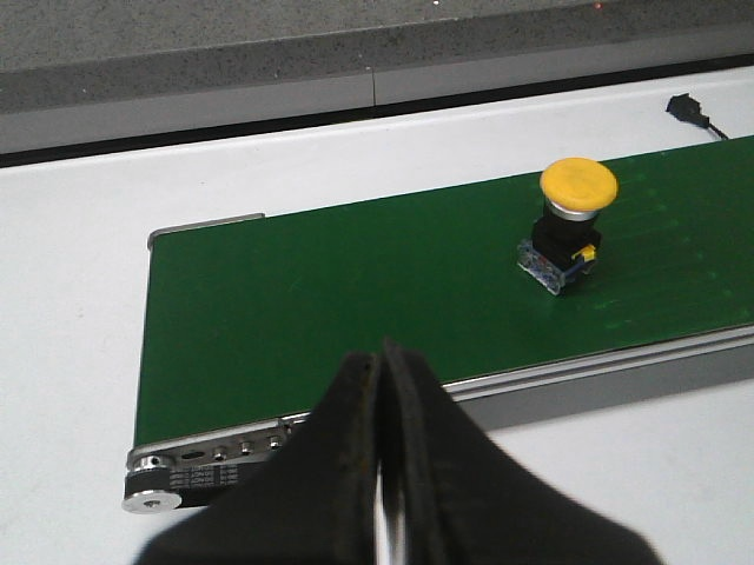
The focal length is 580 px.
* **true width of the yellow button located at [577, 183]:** 4 centimetres
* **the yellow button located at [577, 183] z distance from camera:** 29 centimetres
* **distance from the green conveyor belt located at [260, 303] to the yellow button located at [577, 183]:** 19 centimetres
